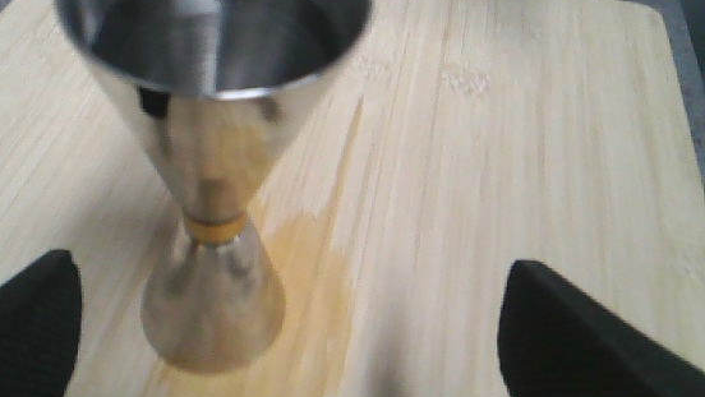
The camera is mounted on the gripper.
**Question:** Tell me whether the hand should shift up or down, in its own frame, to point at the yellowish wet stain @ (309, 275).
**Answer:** You'd move down.

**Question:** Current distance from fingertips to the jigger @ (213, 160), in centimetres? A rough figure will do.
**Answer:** That's about 3 centimetres.

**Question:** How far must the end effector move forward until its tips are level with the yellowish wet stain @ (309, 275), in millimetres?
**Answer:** That'd be 66 millimetres.

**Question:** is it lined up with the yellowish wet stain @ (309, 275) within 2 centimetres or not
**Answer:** No.

